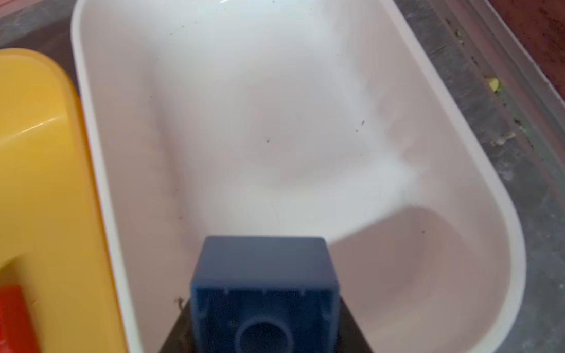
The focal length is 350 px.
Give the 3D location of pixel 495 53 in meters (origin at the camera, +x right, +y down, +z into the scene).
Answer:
(0.152, -0.084, 0.252)

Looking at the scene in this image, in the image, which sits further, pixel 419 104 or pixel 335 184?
pixel 335 184

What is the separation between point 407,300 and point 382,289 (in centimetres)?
1.3

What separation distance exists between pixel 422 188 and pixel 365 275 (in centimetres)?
5.5

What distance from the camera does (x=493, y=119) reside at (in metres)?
0.220

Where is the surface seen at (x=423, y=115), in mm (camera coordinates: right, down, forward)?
(69, -29, 174)

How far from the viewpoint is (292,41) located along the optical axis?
23.6 cm

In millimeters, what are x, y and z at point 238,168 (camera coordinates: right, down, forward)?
(-29, -6, 222)

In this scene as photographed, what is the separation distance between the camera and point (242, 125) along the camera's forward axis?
0.742 feet

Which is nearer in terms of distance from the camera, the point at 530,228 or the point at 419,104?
the point at 419,104

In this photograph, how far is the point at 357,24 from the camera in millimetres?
203

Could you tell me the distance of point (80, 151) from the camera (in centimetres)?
16.3

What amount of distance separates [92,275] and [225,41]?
0.167 metres

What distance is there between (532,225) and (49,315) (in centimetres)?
28.3

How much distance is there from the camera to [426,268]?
0.200 m

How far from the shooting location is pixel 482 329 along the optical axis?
14.3cm

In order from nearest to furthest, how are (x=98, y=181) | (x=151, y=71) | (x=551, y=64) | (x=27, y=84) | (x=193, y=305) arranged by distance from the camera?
(x=193, y=305) < (x=98, y=181) < (x=27, y=84) < (x=151, y=71) < (x=551, y=64)

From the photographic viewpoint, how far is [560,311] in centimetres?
20.2

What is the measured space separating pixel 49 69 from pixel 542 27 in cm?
33.2

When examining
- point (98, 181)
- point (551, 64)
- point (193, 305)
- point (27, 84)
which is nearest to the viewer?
point (193, 305)

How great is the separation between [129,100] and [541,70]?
1.007 feet

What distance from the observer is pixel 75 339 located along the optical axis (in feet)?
0.690

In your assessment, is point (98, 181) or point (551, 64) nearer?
point (98, 181)
